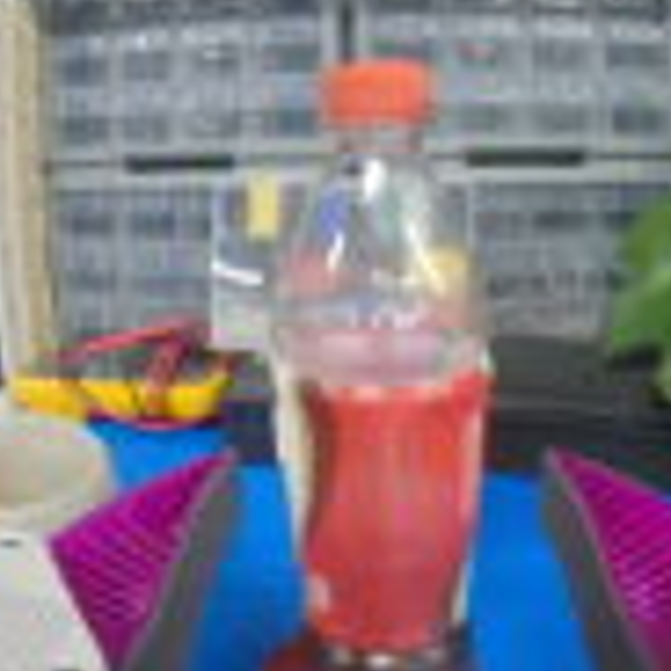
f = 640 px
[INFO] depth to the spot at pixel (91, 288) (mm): 554
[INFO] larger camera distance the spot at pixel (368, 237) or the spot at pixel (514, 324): spot at pixel (514, 324)
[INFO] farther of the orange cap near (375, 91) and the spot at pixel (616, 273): spot at pixel (616, 273)
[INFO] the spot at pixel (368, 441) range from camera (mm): 170
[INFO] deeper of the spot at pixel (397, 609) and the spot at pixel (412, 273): spot at pixel (397, 609)
